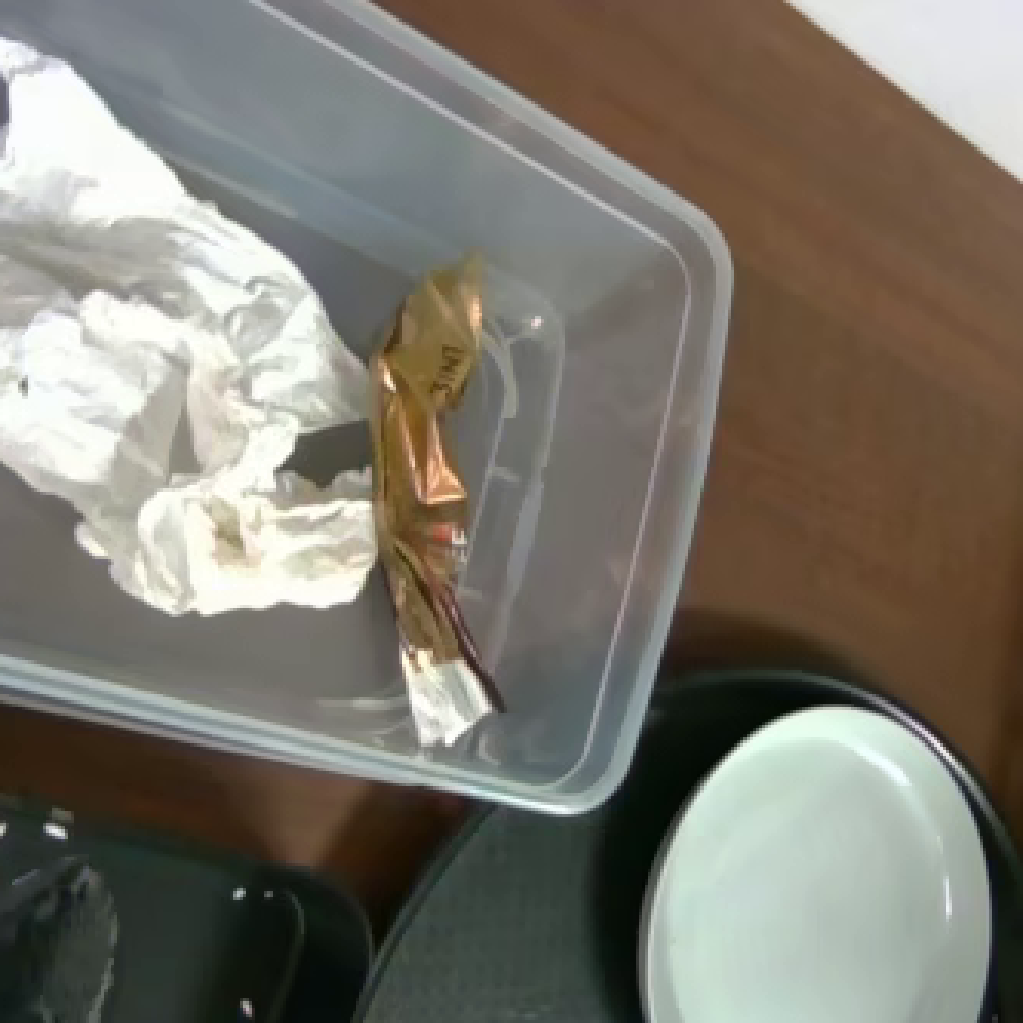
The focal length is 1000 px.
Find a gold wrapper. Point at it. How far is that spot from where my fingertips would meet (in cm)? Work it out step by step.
Where the fingertips would meet: at (597, 908), depth: about 9.5 cm
Gold wrapper: at (431, 351), depth: about 32.9 cm
Forward = object depth - fingertip depth = 32.9 - 9.5 = 23.4 cm
Right of the fingertips: about -5.7 cm
Down from the fingertips: about -10.1 cm
Total distance = sqrt(forward^2 + right^2 + down^2) = sqrt(23.4^2 + (-5.7)^2 + (-10.1)^2) = 26.1 cm
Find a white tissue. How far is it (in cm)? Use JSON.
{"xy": [69, 308], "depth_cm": 26.3}
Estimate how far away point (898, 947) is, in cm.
44.8
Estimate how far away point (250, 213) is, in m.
0.338
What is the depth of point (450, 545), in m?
0.331
